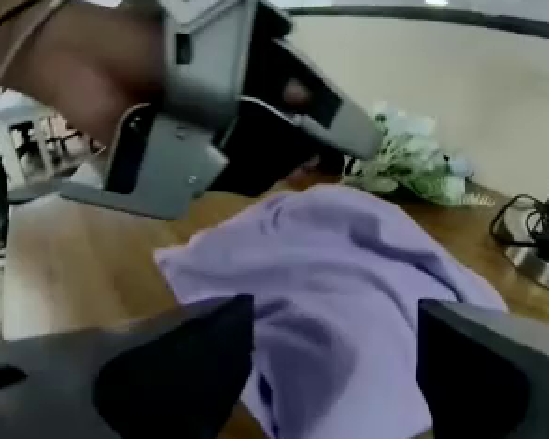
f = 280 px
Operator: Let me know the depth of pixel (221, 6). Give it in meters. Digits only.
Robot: 0.104
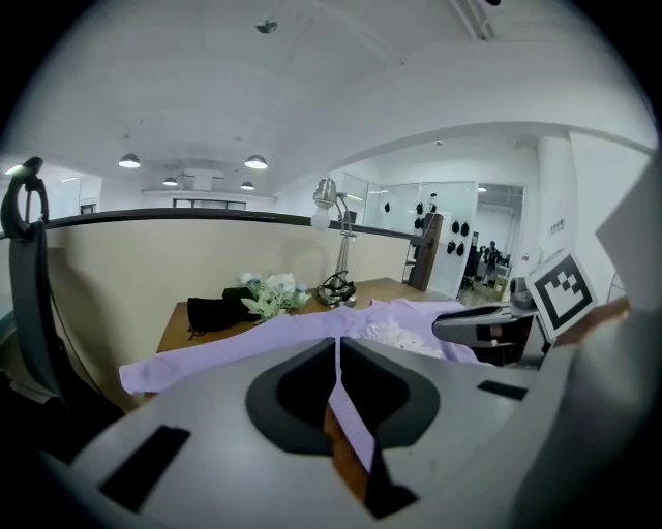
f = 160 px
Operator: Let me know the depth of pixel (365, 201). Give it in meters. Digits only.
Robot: 4.004
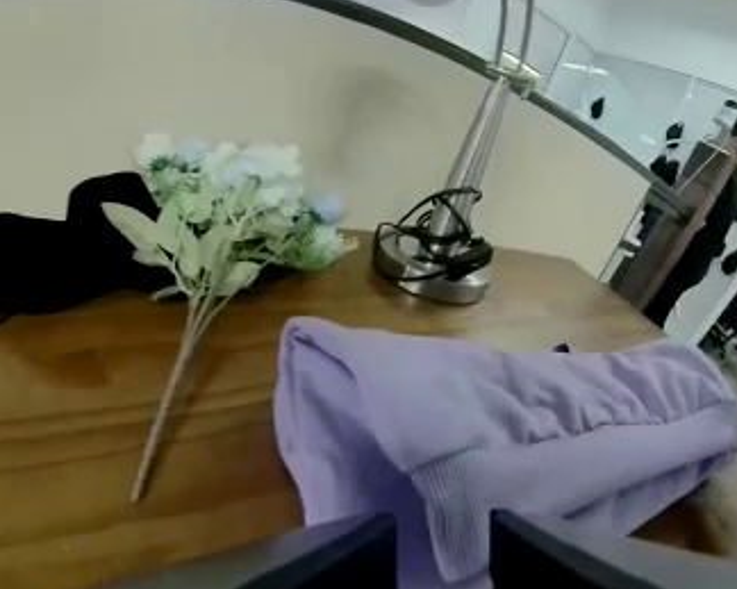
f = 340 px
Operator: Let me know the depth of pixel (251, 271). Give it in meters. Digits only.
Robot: 0.293
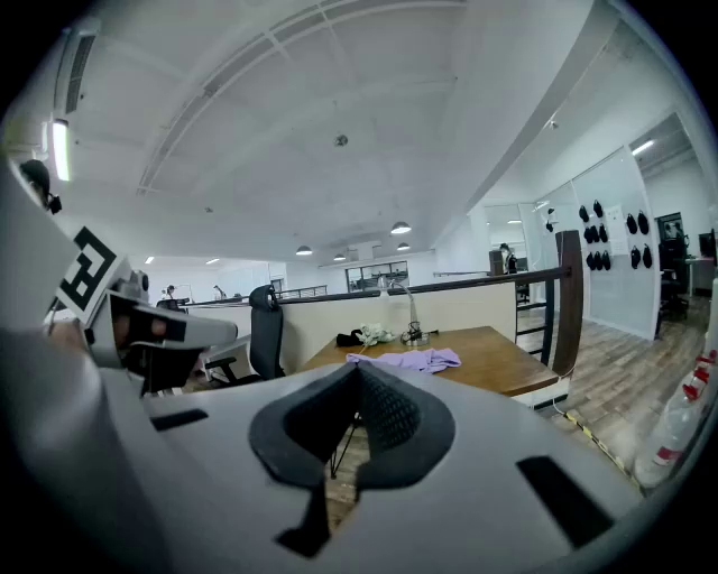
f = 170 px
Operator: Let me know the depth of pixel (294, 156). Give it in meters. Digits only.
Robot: 2.552
